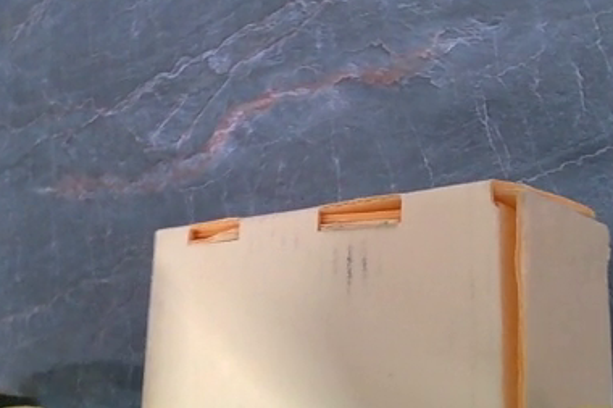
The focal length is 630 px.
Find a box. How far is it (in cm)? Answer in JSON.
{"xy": [368, 366], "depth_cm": 11.5}
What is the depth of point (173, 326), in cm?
15.1
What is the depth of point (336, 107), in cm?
19.2
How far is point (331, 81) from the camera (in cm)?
19.5
